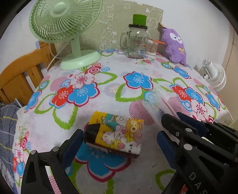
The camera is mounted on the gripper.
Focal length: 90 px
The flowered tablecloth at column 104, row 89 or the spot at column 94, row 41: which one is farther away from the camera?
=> The spot at column 94, row 41.
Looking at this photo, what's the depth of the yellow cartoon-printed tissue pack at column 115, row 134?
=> 107 mm.
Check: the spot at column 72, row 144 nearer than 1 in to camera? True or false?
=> False.
